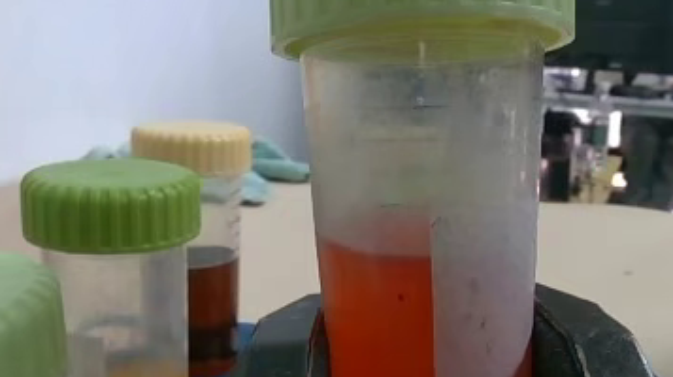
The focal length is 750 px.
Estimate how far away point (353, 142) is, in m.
0.078
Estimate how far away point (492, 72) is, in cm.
7.4
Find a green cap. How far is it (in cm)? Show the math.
Position in the image: (89, 204)
Edges: (21, 206), (198, 206)
Apparent size = 198 - 21 = 177 px
Actual size ~ 3.2 cm
Distance = focal length * actual size / apparent size = 750 * 3.2 / 177 = 13.6 cm
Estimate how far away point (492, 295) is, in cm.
7.6
